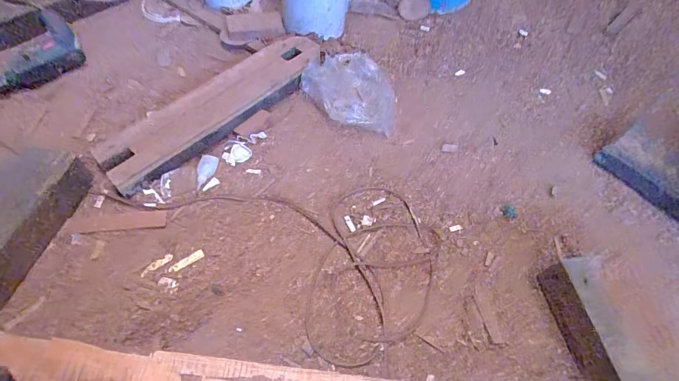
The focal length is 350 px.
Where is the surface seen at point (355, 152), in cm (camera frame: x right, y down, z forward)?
(3.5, -8.3, 76.4)

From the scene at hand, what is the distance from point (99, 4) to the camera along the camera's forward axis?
103.4 centimetres

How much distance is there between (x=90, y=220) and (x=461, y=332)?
2.236 ft

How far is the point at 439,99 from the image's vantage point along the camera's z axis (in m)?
0.862

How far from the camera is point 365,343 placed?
54.3 cm

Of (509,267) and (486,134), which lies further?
(486,134)

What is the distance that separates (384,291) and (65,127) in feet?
2.579

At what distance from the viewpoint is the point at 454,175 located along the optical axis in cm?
74.2

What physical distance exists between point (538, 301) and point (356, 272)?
30.9 cm

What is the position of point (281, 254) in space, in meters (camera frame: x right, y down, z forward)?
(-0.103, 0.114, 0.625)

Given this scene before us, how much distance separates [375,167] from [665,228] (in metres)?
0.584

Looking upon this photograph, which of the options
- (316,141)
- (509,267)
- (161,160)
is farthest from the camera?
(316,141)

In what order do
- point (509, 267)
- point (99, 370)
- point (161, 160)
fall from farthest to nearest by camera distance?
1. point (161, 160)
2. point (509, 267)
3. point (99, 370)

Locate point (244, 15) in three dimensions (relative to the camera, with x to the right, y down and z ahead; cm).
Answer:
(-27.5, -50.9, 102.2)

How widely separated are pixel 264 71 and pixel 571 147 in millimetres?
740

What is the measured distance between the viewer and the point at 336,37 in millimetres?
1009

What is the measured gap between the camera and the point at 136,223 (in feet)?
2.121

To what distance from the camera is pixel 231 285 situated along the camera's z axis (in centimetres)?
58.3

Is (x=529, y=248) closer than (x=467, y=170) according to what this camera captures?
Yes

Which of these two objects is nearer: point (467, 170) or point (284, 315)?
point (284, 315)

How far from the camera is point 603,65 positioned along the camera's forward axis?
3.114 ft

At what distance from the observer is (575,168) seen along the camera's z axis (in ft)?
2.525

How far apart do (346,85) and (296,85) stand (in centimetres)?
11.7
